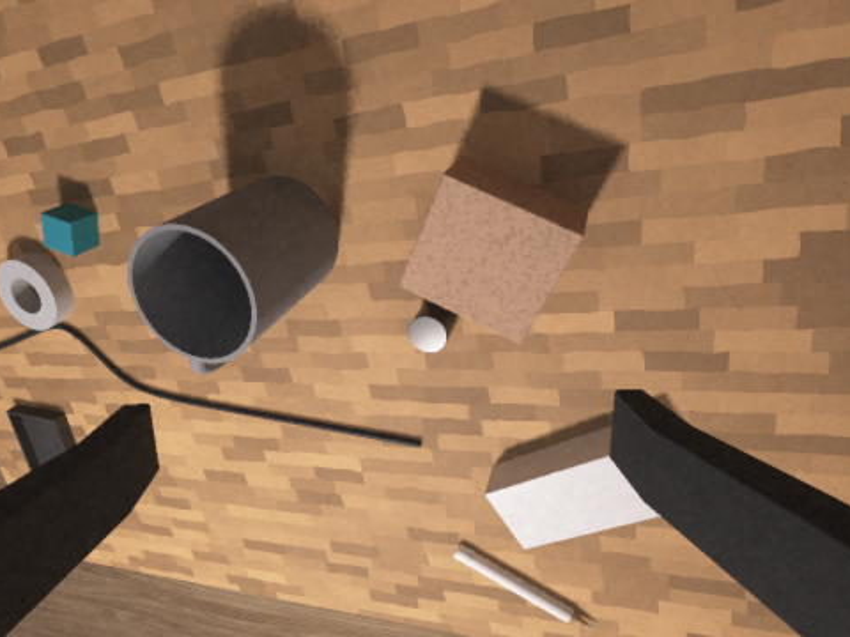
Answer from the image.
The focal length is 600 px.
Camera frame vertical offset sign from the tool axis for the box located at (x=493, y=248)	up
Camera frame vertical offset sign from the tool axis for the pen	down
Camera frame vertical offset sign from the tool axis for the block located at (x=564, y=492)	down
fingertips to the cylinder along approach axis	22.4 cm
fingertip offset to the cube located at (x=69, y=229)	left 22.1 cm, up 0.3 cm, forward 30.7 cm
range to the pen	45.0 cm
